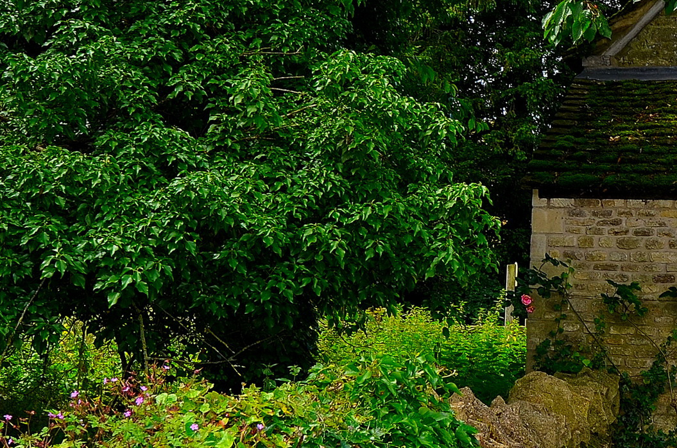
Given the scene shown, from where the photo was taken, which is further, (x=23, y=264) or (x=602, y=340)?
(x=602, y=340)

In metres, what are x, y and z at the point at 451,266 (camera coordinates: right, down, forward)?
(0.81, 0.30, 7.42)

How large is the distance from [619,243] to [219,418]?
6.26m

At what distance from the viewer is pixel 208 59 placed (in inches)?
304

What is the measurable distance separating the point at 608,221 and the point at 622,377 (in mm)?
1408

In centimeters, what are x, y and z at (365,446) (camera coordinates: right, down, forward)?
(11, 81, 387)

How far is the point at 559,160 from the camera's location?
9558 millimetres

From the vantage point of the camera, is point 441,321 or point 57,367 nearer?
point 57,367

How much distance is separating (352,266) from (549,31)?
2640mm

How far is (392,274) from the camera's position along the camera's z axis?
7.89 m

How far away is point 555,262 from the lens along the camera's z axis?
30.7ft

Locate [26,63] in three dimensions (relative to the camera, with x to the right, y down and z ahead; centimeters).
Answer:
(-204, -108, 740)

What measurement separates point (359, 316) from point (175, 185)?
3.15 metres

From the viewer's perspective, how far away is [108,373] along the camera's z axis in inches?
418

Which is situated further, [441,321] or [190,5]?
[441,321]

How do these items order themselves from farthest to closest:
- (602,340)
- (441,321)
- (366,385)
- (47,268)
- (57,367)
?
(441,321)
(57,367)
(602,340)
(47,268)
(366,385)

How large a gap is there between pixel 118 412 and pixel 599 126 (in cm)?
650

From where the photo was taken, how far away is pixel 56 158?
7289mm

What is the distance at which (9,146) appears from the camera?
7459 mm

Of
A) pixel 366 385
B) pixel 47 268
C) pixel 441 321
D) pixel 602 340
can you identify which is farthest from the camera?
pixel 441 321

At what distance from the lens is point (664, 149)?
9380 mm

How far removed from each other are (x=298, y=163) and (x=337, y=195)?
391 millimetres

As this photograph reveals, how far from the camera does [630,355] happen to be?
9148 millimetres
